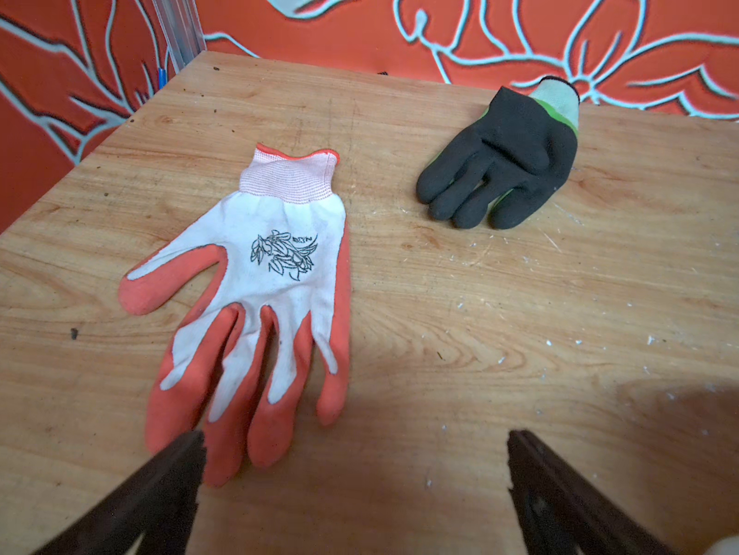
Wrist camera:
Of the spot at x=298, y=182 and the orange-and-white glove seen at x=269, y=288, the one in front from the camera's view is the orange-and-white glove seen at x=269, y=288.
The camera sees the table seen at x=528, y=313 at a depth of 7.9 inches.
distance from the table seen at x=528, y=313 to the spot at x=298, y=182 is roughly 6.8 inches
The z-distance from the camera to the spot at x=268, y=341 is 6.4 inches.
